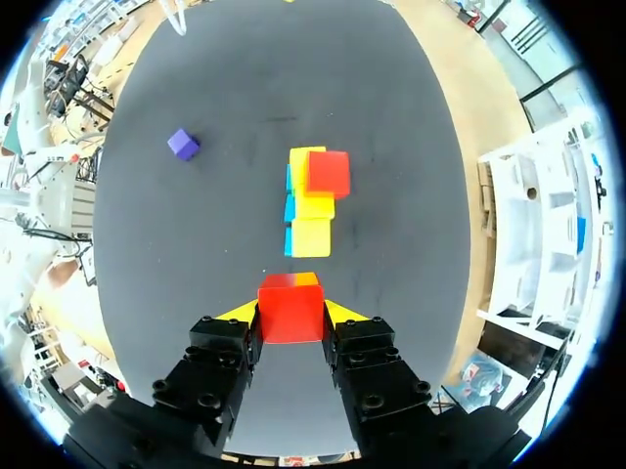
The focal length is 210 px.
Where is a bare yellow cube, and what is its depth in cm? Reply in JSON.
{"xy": [309, 234], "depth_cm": 16.4}
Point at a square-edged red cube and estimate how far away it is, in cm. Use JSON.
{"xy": [327, 166], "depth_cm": 13.8}
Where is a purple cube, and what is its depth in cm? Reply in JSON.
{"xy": [183, 146], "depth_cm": 22.2}
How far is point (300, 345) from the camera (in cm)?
24.9
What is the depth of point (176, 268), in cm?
24.7
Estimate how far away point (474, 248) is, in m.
0.287
